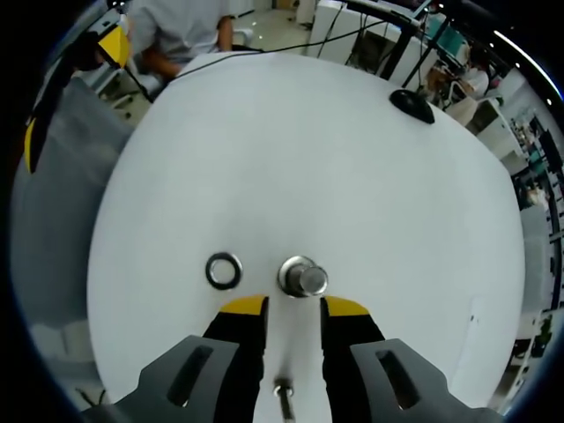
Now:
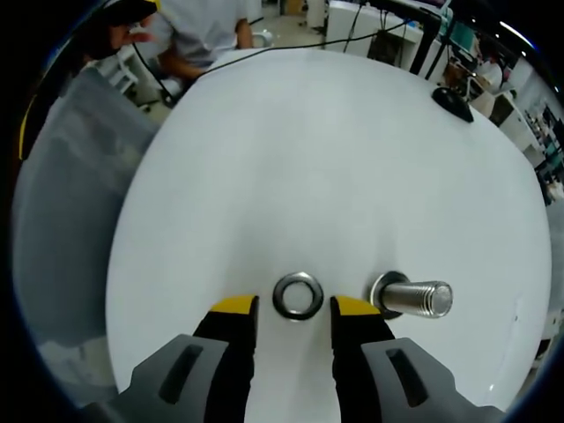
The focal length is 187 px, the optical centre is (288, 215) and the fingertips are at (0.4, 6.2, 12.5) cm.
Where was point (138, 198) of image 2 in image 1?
[120, 193]
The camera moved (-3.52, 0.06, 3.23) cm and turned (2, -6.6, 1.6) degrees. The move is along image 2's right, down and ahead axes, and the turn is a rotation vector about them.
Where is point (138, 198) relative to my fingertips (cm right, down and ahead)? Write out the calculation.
In image 1: (120, 193)
Lens distortion: too large to triangulate
Estimated depth ~ 15.5 cm
Right of the camera ~ -16.2 cm
Down from the camera ~ -1.8 cm
Offset = (right, down, depth) - fingertips = (-16.2, -1.8, 15.5) - (0.4, 6.2, 12.5) = (-16.6, -8.0, 3.0) cm
Between the fingers? no
